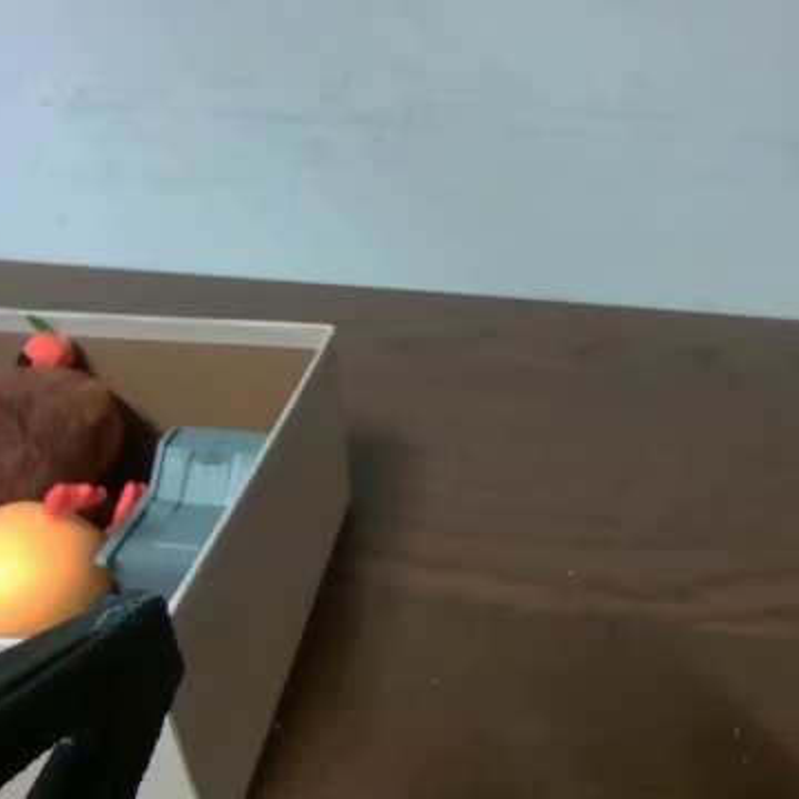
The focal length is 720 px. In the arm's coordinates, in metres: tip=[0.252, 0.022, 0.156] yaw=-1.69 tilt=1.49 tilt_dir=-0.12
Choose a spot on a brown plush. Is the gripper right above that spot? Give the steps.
Brown plush: pixel (9, 431)
Spot straight below the gripper: below the image
Gap right in the image ≈ -0.193 m
Gap up in the image ≈ 0.167 m
Image right, in the arm's axes = (cos(yaw), sin(yaw)) = (cos(-1.69), sin(-1.69)) = (-0.119, -0.993)
Image up, in the arm's axes = (-sin(yaw), cos(yaw)) = (0.993, -0.119)
Move = gap right × image right + gap up × image up = -0.193 × (-0.119, -0.993) + 0.167 × (0.993, -0.119) = (0.189, 0.172) m
Target = tip + move = (0.252, 0.022) + (0.189, 0.172) = (0.441, 0.194) m
Length of the move = √(0.189² + 0.172²) = 0.256 m
Lined up (within 0.02 m)? 0.256 ≥ 0.02, so no
